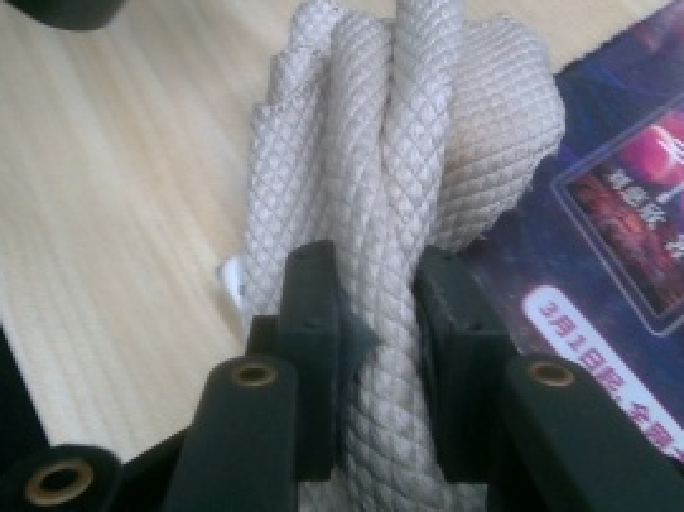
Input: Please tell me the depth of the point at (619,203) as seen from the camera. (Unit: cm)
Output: Roughly 13.1 cm.
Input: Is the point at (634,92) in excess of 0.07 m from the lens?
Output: yes
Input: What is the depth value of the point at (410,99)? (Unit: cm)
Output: Estimated at 8.7 cm.
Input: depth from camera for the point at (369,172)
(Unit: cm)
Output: Its depth is about 8.3 cm.
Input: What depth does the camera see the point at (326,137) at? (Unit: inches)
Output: Roughly 3.5 in from the viewpoint.
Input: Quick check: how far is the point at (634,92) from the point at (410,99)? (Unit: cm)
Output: They're about 8.7 cm apart.
